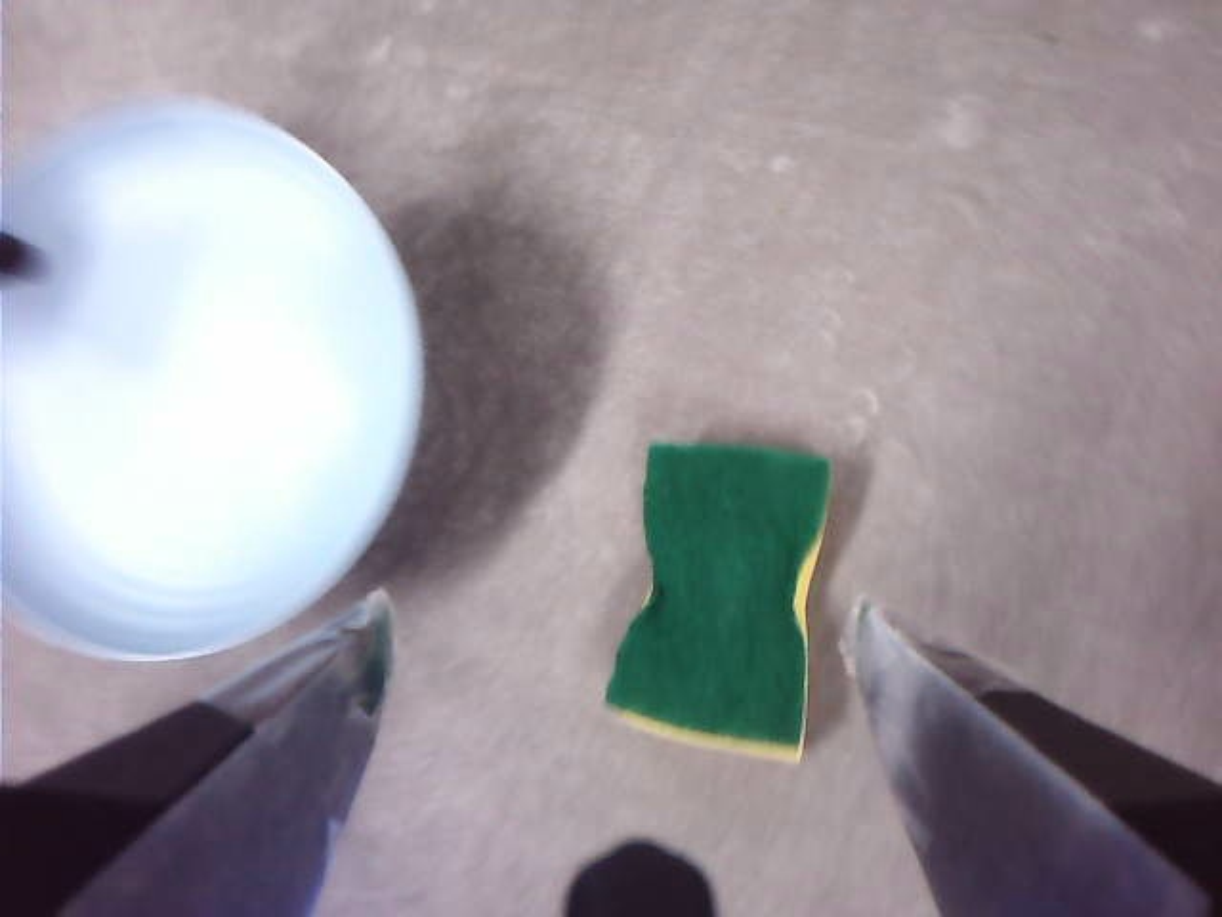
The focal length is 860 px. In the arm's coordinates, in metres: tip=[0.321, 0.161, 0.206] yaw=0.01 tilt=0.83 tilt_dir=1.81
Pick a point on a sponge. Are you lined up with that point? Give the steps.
Sponge: at (739, 505)
Spot straight below the gripper: (753, 754)
Error right in the image ≈ 0.004 m
Error up in the image ≈ 0.080 m
Image right, in the arm's axes = (cos(yaw), sin(yaw)) = (cos(0.01), sin(0.01)) = (1.000, 0.010)
Image up, in the arm's axes = (-sin(yaw), cos(yaw)) = (-0.010, 1.000)
Move = error right × image right + error up × image up = 0.004 × (1.000, 0.010) + 0.080 × (-0.010, 1.000) = (0.003, 0.080) m
New position = tip + move = (0.321, 0.161) + (0.003, 0.080) = (0.324, 0.241) m
Distance to move = √(0.003² + 0.080²) = 0.080 m
Lined up (within 0.02 m)? 0.080 ≥ 0.02, so no
